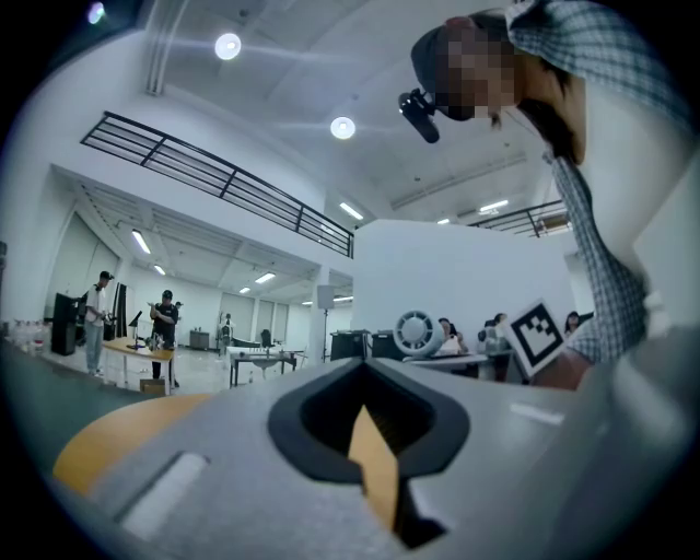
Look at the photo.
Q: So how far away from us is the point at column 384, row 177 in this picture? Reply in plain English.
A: In this image, the depth of the point at column 384, row 177 is roughly 4.32 m.
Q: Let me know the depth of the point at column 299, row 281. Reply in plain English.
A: From the lens, the point at column 299, row 281 is about 4.01 m away.
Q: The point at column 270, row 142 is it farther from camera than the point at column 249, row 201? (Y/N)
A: Y
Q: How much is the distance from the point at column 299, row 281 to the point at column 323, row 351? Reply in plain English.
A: The vector from the point at column 299, row 281 to the point at column 323, row 351 has a length of 2.05 m.
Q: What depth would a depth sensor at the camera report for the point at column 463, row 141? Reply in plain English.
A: The point at column 463, row 141 sits 2.88 m from the camera.
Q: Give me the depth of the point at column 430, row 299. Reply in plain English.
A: The point at column 430, row 299 sits 2.38 m from the camera.
